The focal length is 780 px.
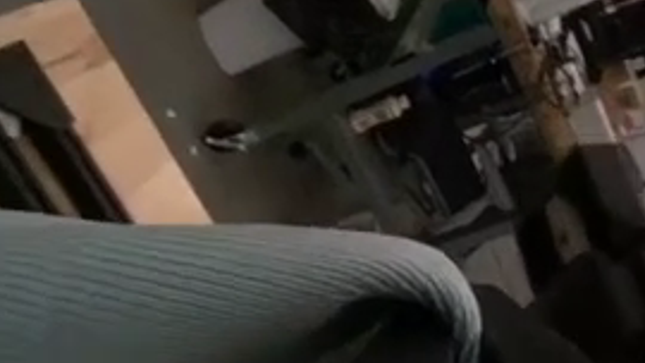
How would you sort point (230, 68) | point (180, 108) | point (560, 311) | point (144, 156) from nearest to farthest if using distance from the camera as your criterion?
1. point (560, 311)
2. point (144, 156)
3. point (180, 108)
4. point (230, 68)

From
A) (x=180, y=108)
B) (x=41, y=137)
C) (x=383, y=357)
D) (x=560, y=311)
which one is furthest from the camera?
(x=180, y=108)

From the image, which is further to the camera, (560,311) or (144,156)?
(144,156)

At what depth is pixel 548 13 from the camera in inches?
81.43

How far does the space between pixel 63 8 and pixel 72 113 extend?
11.5 centimetres

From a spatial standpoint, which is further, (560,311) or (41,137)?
(41,137)

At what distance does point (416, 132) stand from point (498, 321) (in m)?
2.397

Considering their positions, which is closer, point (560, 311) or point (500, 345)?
point (500, 345)

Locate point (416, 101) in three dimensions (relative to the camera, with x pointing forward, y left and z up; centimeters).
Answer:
(237.5, -29.4, 24.6)

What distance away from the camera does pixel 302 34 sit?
8.000 ft

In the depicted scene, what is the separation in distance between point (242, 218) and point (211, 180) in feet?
0.506

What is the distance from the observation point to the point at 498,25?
80.81 inches

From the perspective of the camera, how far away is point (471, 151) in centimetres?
258.6

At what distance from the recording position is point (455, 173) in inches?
98.98

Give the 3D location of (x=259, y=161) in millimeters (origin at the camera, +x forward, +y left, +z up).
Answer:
(2538, 200, 65)

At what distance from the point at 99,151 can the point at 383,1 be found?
1968 millimetres

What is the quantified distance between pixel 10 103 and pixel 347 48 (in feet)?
6.744

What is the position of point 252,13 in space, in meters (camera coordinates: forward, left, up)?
(2.463, 0.216, 0.528)

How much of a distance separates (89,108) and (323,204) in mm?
2258

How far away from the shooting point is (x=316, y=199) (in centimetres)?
278.2

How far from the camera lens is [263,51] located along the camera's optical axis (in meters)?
2.505

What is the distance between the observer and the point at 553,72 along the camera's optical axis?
7.110 feet

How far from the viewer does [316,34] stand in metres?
2.436
